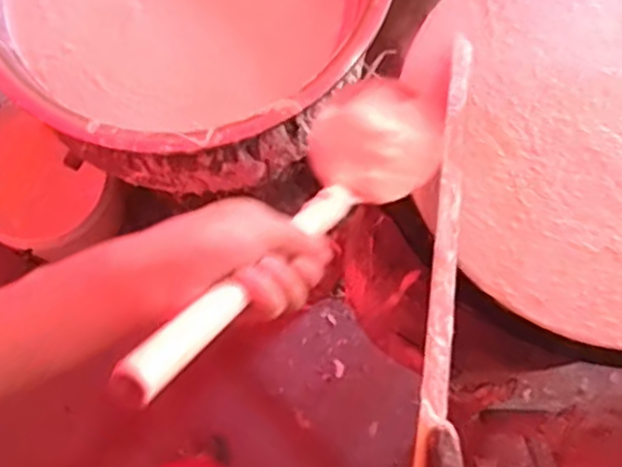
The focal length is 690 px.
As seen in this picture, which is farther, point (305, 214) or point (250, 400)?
point (250, 400)

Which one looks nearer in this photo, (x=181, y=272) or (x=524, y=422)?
(x=181, y=272)

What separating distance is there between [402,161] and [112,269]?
0.24m

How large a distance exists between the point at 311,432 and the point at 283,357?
0.15 m

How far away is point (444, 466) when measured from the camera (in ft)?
1.56

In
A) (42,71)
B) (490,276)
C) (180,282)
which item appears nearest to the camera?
(180,282)

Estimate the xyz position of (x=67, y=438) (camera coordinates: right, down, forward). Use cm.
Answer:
(-46.2, 38.9, 127.7)

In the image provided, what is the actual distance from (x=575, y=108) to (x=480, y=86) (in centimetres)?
8.2

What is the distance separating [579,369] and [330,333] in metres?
0.50

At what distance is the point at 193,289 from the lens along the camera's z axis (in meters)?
0.35

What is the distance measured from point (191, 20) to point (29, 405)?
2.676 ft

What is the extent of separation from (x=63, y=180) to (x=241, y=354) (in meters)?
0.47

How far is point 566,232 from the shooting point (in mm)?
569

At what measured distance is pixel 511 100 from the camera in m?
0.60

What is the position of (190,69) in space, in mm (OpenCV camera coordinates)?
(-150, -203, 841)

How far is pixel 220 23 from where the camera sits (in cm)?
84.9

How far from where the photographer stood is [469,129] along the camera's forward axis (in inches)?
23.14

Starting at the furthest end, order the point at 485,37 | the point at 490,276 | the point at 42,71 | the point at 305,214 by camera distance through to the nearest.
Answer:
the point at 42,71
the point at 485,37
the point at 490,276
the point at 305,214

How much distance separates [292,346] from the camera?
1341 mm

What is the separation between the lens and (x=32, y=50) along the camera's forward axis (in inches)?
32.30

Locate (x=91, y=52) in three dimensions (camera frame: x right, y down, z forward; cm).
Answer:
(-27.2, -22.4, 83.7)

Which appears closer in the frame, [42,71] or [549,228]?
[549,228]

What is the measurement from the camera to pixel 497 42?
2.034 ft
